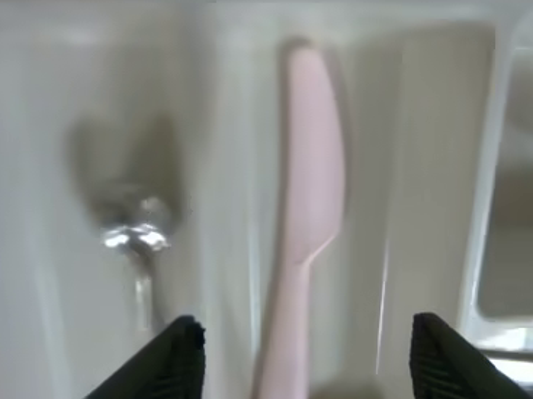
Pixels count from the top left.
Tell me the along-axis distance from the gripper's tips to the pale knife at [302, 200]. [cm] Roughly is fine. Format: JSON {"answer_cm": 9}
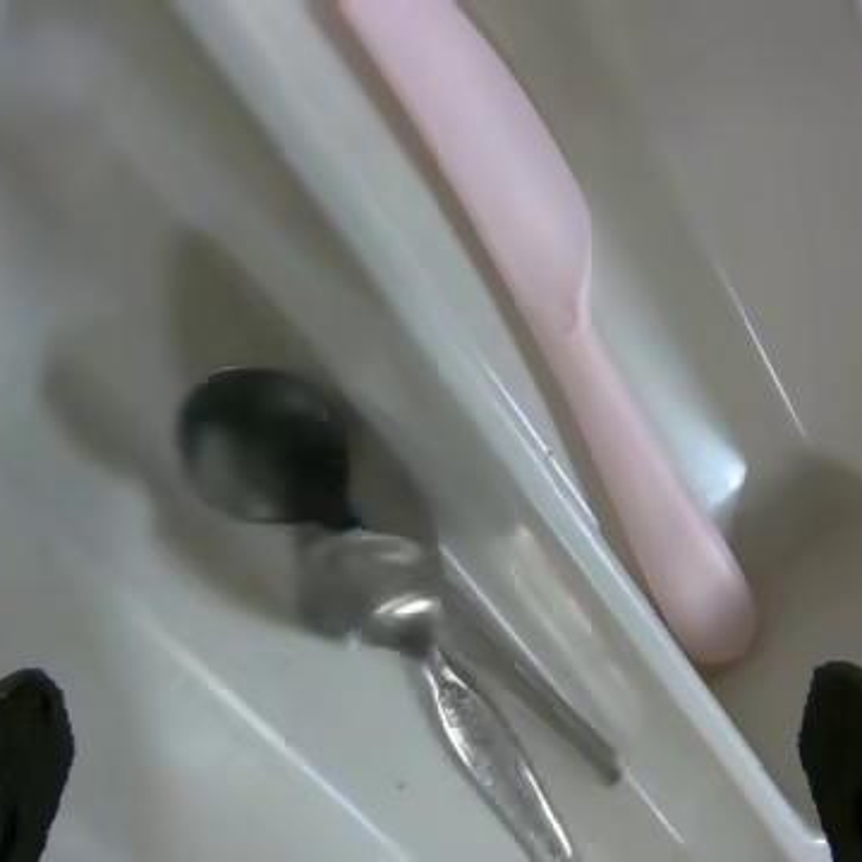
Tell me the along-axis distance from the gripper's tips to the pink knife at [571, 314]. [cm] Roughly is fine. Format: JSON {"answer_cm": 8}
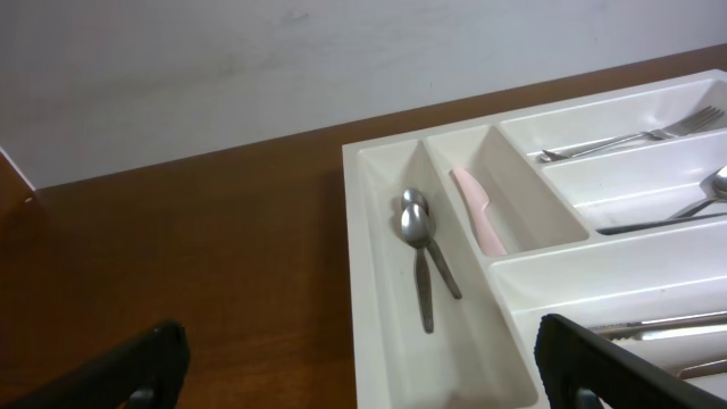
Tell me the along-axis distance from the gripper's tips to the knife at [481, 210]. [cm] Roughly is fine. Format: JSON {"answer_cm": 26}
